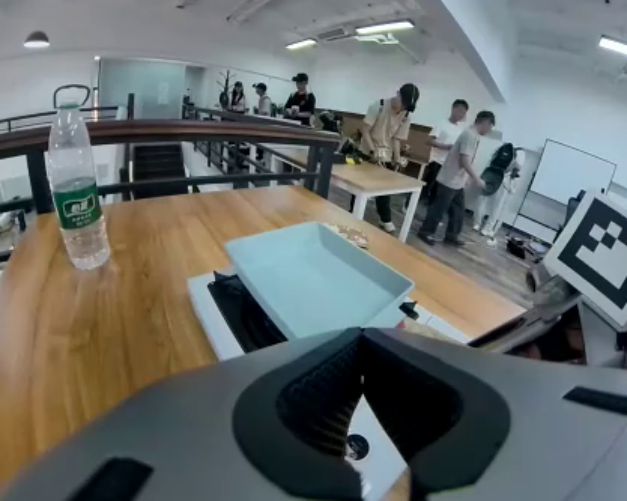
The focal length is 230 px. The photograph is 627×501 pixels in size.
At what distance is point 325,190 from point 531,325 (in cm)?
122.5

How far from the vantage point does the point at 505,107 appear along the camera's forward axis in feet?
7.830

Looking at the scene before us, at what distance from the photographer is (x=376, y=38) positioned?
9.094ft

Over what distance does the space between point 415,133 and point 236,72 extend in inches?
182.36

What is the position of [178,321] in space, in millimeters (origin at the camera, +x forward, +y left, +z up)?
(347, 216, -115)

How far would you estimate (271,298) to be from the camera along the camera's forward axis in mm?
270

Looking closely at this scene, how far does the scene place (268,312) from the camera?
22.1 cm

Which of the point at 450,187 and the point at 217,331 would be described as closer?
the point at 217,331

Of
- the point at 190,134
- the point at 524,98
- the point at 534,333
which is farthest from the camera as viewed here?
the point at 524,98

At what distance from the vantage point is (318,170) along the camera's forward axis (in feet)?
4.176

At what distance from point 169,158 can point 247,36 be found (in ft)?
11.535

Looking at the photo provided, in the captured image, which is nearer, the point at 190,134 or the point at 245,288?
the point at 245,288

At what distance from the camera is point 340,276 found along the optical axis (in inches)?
12.69

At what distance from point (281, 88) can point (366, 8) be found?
3.394 metres

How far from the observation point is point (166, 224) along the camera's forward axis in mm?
571

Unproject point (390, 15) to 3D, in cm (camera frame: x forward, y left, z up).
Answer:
(255.8, -115.7, 406.7)

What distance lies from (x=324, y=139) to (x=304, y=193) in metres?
0.376

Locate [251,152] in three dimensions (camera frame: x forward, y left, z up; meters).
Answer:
(2.348, 0.700, 1.045)

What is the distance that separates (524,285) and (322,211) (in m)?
2.349

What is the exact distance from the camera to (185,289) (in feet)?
1.333

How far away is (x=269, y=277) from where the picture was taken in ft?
0.980

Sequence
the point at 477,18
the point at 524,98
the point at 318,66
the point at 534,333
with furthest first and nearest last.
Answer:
1. the point at 318,66
2. the point at 524,98
3. the point at 477,18
4. the point at 534,333

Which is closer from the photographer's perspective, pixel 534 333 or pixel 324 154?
pixel 534 333
